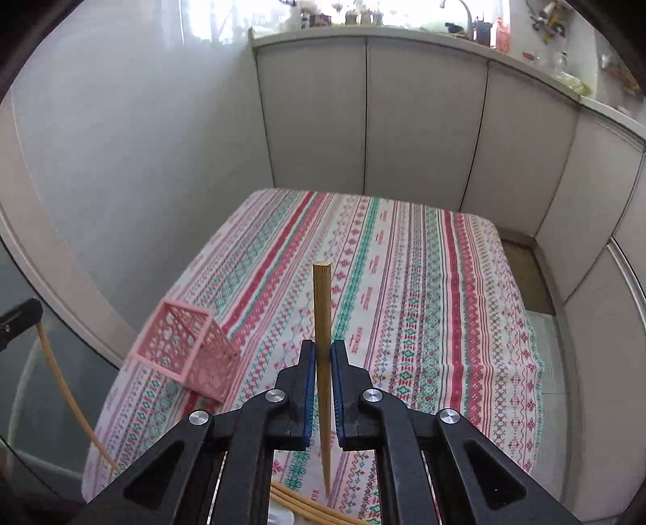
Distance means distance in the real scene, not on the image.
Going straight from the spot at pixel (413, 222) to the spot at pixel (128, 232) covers 61 centimetres.
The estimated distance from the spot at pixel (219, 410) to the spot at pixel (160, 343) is 10 centimetres.
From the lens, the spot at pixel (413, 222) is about 47 centimetres away.
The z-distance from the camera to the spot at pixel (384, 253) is 41 centimetres.
